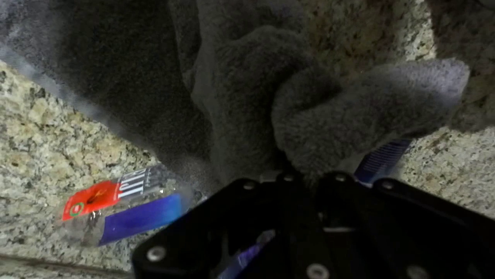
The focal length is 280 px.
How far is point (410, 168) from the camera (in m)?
0.44
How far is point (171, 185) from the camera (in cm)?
35.8
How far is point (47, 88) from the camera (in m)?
0.27
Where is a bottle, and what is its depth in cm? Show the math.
Location: (148, 211)
Edges: (116, 178), (133, 234)
Size in the image = sqrt((133 - 116)^2 + (234 - 178)^2) = 59 px
Actual size ≈ 7.3 cm
Depth = focal length * actual size / size in the image = 280 * 7.3 / 59 = 34.6 cm
